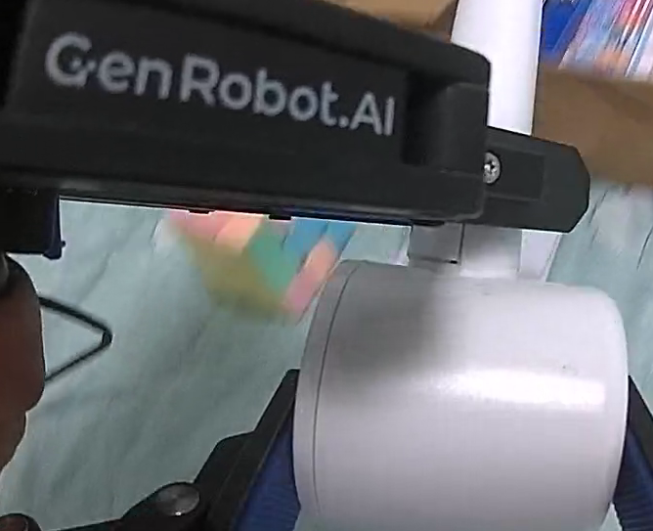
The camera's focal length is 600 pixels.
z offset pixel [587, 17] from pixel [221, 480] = 202 millimetres
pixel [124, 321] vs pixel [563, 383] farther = pixel [124, 321]
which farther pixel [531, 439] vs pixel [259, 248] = pixel [259, 248]
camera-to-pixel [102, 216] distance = 388 millimetres
